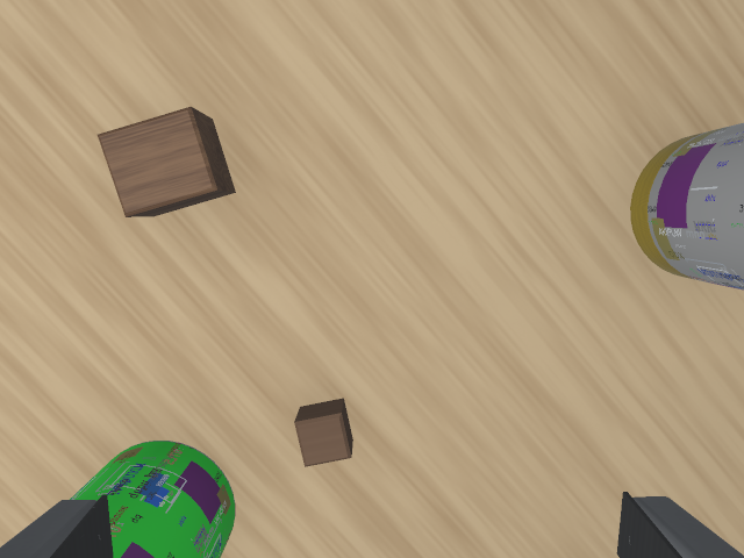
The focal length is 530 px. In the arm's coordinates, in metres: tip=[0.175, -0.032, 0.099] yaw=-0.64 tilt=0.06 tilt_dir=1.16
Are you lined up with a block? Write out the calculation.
Block: pixel (323, 433)
Going straight down, the gripper lands at: (370, 329)
Gap right in the image ≈ -0.019 m
Gap up in the image ≈ -0.039 m
Image right, in the arm's axes = (cos(yaw), sin(yaw)) = (cos(-0.64), sin(-0.64)) = (0.802, -0.597)
Image up, in the arm's axes = (-sin(yaw), cos(yaw)) = (0.597, 0.802)
Move = gap right × image right + gap up × image up = -0.019 × (0.802, -0.597) + (-0.039) × (0.597, 0.802) = (-0.039, -0.020) m
New position = tip + move = (0.175, -0.032) + (-0.039, -0.020) = (0.136, -0.052) m
Length of the move = √((-0.039)² + (-0.020)²) = 0.044 m
Lined up (within 0.02 m)? 0.044 ≥ 0.02, so no
